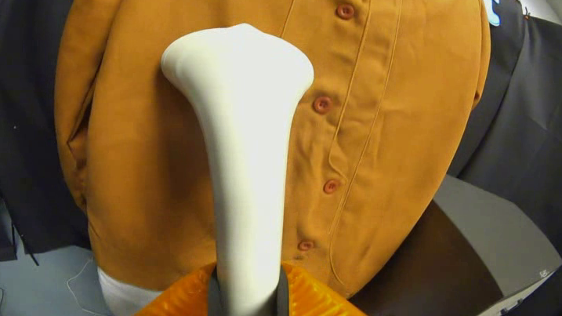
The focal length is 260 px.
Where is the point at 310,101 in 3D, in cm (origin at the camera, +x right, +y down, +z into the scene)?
(2.4, -5.0, 19.5)

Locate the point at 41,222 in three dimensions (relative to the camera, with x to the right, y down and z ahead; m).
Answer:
(-0.988, 0.319, 0.688)

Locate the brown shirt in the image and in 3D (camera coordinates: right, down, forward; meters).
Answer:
[394, 68], at (0.100, -0.087, 0.194)

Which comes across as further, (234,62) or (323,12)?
(323,12)

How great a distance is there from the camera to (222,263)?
0.364ft

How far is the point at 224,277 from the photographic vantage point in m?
0.109

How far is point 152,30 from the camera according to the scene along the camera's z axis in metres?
0.147

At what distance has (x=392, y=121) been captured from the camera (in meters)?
0.211

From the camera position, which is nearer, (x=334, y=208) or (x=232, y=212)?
(x=232, y=212)

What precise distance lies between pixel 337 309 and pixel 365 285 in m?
0.244

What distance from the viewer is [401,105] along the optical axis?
20.7cm

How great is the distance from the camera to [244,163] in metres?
0.113

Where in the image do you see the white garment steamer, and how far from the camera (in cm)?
[241,123], 11.5 cm

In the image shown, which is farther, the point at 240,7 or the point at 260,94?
the point at 240,7

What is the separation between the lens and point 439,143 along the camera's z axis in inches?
8.76

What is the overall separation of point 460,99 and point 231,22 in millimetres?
230

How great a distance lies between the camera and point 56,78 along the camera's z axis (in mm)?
153

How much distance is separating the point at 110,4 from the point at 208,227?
0.775ft

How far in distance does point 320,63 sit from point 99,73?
0.566 feet
